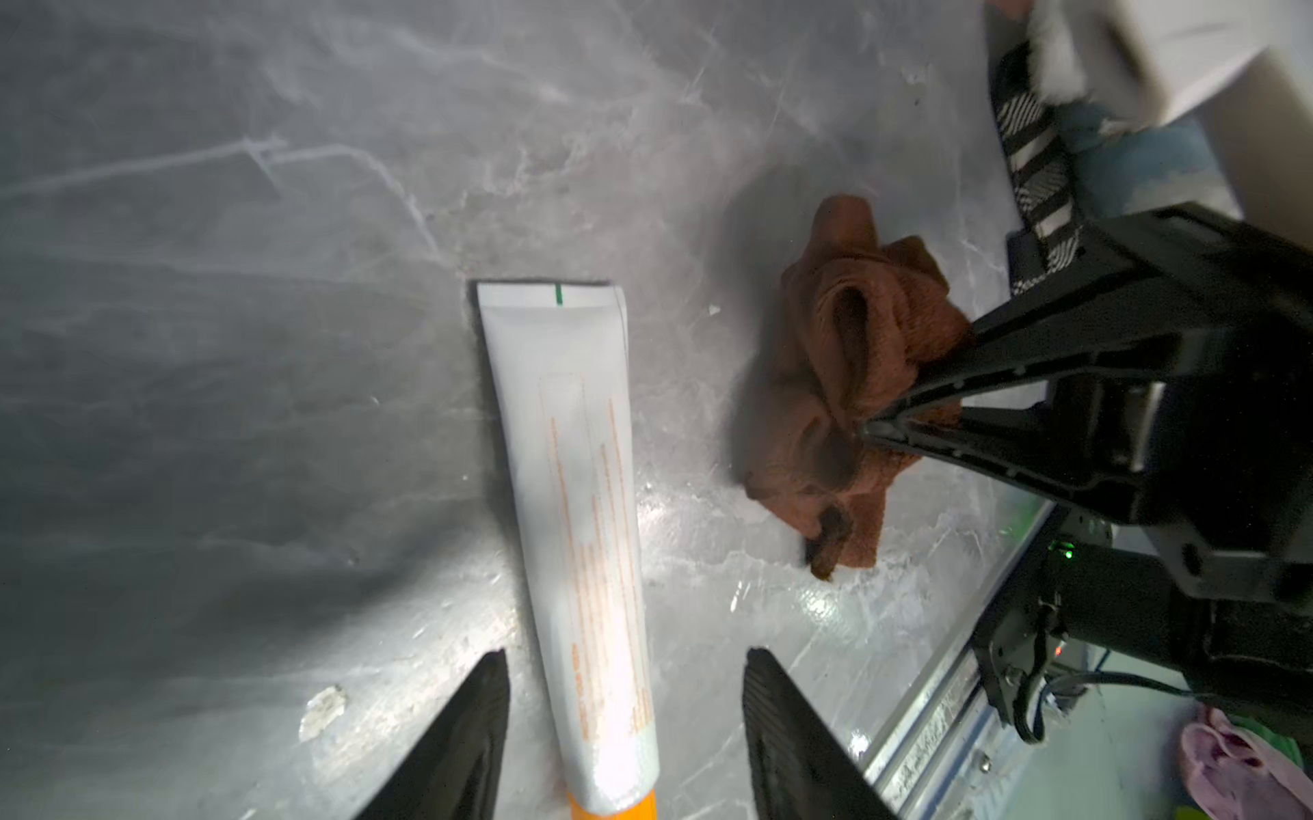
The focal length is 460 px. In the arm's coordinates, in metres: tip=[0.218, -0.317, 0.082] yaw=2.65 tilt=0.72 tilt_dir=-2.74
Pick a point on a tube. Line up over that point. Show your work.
Tube: pixel (554, 329)
Spot straight below the gripper: (552, 593)
Error right in the image ≈ 0.000 m
Error up in the image ≈ 0.079 m
Image right, in the arm's axes = (cos(yaw), sin(yaw)) = (cos(2.65), sin(2.65)) = (-0.882, 0.472)
Image up, in the arm's axes = (-sin(yaw), cos(yaw)) = (-0.472, -0.882)
Move = error right · image right + error up · image up = 0.000 · (-0.882, 0.472) + 0.079 · (-0.472, -0.882) = (-0.037, -0.070) m
Goal = tip + move = (0.218, -0.317) + (-0.037, -0.070) = (0.181, -0.387) m
Distance to move = √((-0.037)² + (-0.070)²) = 0.079 m
Lined up already (within 0.02 m)? 0.079 ≥ 0.02, so no
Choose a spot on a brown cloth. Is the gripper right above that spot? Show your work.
Brown cloth: pixel (872, 320)
Spot straight below the gripper: (552, 593)
Error right in the image ≈ 0.080 m
Error up in the image ≈ 0.078 m
Image right, in the arm's axes = (cos(yaw), sin(yaw)) = (cos(2.65), sin(2.65)) = (-0.882, 0.472)
Image up, in the arm's axes = (-sin(yaw), cos(yaw)) = (-0.472, -0.882)
Move = error right · image right + error up · image up = 0.080 · (-0.882, 0.472) + 0.078 · (-0.472, -0.882) = (-0.107, -0.031) m
Goal = tip + move = (0.218, -0.317) + (-0.107, -0.031) = (0.111, -0.348) m
Distance to move = √((-0.107)² + (-0.031)²) = 0.111 m
Lined up (within 0.02 m)? 0.111 ≥ 0.02, so no
